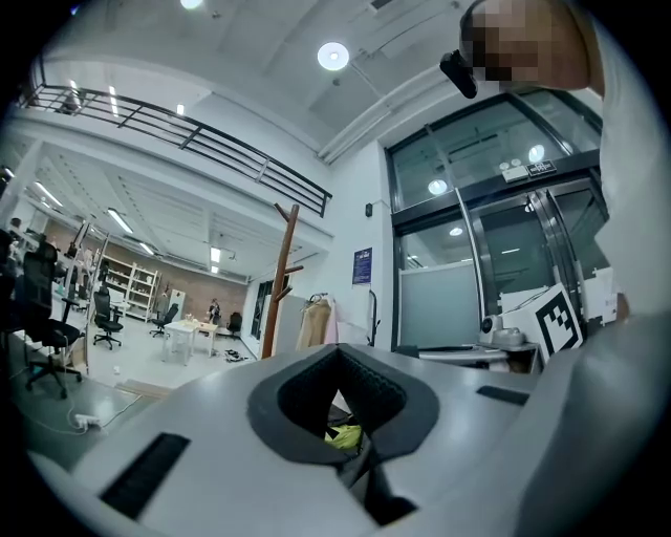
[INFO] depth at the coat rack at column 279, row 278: 0.57 m
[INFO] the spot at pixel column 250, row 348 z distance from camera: 4.71 m
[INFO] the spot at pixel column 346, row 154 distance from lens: 3.20 m
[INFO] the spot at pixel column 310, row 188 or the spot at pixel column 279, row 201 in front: The spot at pixel column 279, row 201
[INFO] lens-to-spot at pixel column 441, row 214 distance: 1.72 m
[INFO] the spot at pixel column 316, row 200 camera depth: 3.02 m
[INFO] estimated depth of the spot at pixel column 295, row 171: 2.72 m
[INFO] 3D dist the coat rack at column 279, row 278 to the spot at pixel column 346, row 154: 3.77 m
